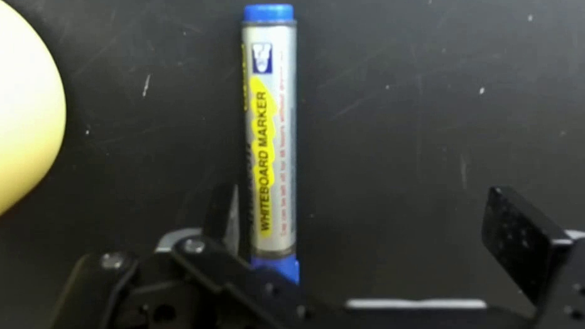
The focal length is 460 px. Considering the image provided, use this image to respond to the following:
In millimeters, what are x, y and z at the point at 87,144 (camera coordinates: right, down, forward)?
(-80, -8, 177)

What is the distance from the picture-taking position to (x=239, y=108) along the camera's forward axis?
176 mm

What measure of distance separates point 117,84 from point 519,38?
5.94 inches

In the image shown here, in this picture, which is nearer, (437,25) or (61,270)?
(437,25)

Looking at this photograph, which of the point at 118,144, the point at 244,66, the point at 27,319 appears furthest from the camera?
the point at 27,319

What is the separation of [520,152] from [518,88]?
0.026 m

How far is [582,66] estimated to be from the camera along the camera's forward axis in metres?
0.177

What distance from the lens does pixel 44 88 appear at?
152mm

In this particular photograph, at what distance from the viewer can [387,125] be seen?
181 mm

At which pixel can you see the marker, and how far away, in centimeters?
(271, 142), 16.1 centimeters

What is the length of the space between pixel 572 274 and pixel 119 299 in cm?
9.6

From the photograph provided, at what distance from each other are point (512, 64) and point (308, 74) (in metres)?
0.077

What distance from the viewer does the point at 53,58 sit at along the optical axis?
167 mm

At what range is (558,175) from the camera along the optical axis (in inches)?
7.49

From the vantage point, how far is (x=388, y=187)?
0.188 m

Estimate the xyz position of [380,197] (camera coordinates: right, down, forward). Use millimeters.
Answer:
(36, 13, 189)

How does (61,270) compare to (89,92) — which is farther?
(61,270)

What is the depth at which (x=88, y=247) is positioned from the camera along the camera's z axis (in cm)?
19.0
